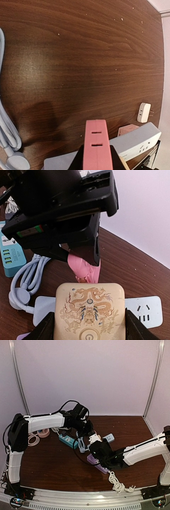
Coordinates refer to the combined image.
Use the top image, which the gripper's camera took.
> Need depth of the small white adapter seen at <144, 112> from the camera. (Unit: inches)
13.2
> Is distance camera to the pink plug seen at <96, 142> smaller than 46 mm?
no
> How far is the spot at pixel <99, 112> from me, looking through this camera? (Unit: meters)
0.245
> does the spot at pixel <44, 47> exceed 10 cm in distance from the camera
yes
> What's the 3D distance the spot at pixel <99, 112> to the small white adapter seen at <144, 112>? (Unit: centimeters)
18.4
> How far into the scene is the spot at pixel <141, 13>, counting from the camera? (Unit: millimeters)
318
